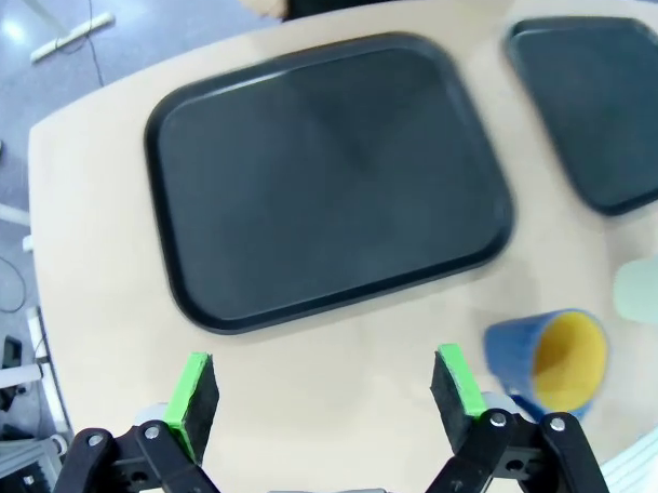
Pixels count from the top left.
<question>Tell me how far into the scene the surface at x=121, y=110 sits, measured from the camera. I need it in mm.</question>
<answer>Roughly 391 millimeters from the viewpoint.</answer>
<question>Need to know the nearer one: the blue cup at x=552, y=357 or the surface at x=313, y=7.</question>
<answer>That would be the blue cup at x=552, y=357.</answer>
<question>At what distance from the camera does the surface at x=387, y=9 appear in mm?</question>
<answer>The camera is 409 millimeters from the surface at x=387, y=9.</answer>
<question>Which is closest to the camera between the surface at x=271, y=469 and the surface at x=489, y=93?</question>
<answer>It's the surface at x=271, y=469.</answer>
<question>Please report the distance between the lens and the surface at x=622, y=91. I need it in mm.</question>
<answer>About 388 millimeters.</answer>
